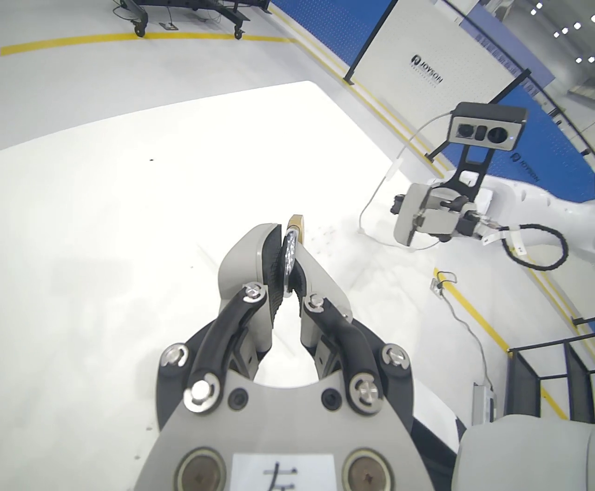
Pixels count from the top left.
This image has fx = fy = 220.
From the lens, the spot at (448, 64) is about 203 centimetres away.
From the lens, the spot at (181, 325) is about 24 centimetres away.
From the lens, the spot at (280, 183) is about 40 centimetres away.
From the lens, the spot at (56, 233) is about 22 centimetres away.
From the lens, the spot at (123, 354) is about 20 centimetres away.
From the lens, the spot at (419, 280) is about 48 centimetres away.
